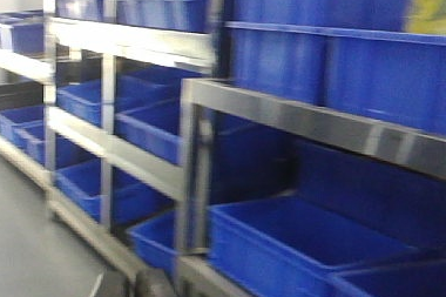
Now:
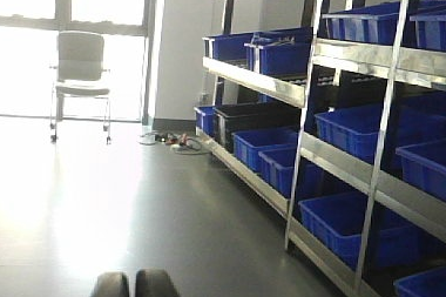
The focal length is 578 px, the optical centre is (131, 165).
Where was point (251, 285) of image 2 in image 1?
[16, 256]
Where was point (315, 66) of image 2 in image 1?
[56, 44]
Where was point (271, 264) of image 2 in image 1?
[36, 233]
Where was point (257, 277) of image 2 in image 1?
[22, 247]
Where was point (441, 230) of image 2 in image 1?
[156, 180]
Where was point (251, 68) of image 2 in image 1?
[5, 48]
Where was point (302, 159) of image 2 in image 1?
[52, 131]
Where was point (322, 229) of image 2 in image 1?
[74, 194]
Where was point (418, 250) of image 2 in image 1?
[152, 200]
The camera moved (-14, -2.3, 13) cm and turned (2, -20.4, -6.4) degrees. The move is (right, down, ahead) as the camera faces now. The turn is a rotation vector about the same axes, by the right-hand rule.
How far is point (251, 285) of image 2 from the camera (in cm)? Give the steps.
In image 1: (16, 256)
Lens distortion: small
Without the rotation = (16, 256) rotated by (-2, 20.4, 6.4) degrees = (213, 274)
Parallax in x = 213 - 251 = -38 px
Pixels from centre = 213 - 131 = 82 px
Depth = (focal length * move right - pixels from centre * move ahead) / parallax = (578 * (-14) - 82 * 13) / (-38) = (-8092 - 1066) / (-38) = -9158 / (-38) = 241.0 cm
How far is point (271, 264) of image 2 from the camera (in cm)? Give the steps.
In image 1: (36, 233)
Lens distortion: small
Without the rotation = (36, 233) rotated by (-2, 20.4, 6.4) degrees = (235, 254)
Parallax in x = 235 - 271 = -36 px
Pixels from centre = 235 - 131 = 104 px
Depth = (focal length * move right - pixels from centre * move ahead) / parallax = (578 * (-14) - 104 * 13) / (-36) = (-8092 - 1352) / (-36) = -9444 / (-36) = 262.3 cm
